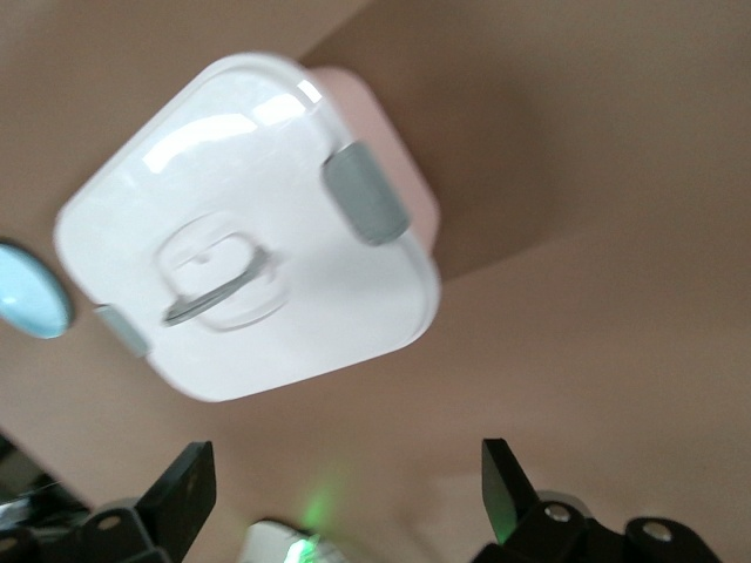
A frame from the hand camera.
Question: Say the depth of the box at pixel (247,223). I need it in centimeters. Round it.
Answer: 33cm.

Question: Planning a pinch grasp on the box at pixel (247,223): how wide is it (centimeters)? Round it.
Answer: 23cm.

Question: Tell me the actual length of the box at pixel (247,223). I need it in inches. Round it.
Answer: 13in.

